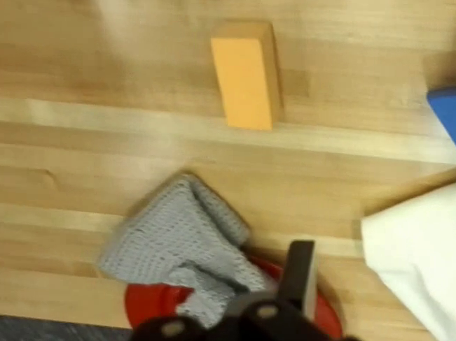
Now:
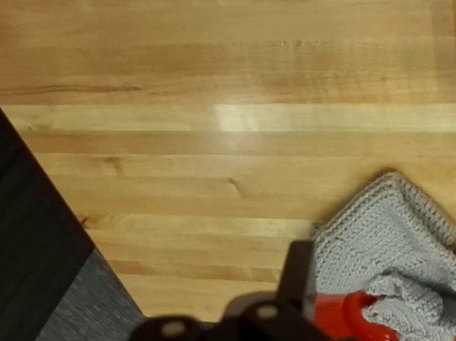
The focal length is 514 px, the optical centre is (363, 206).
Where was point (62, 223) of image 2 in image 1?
out of view
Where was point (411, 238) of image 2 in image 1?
[202, 233]
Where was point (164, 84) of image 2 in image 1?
out of view
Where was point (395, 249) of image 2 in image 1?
[189, 243]
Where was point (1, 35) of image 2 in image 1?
out of view
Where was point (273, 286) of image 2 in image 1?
[92, 280]
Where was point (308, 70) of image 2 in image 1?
[108, 78]
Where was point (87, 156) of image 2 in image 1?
out of view
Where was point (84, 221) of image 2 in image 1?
out of view
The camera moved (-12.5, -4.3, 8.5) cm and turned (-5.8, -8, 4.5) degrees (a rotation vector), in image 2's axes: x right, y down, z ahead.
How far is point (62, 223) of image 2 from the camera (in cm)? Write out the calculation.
Match in image 1: out of view, so can't triangulate
Depth by eye: about 84.0 cm
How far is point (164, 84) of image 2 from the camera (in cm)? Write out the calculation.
Match in image 1: out of view, so can't triangulate
Depth by eye: about 39.3 cm
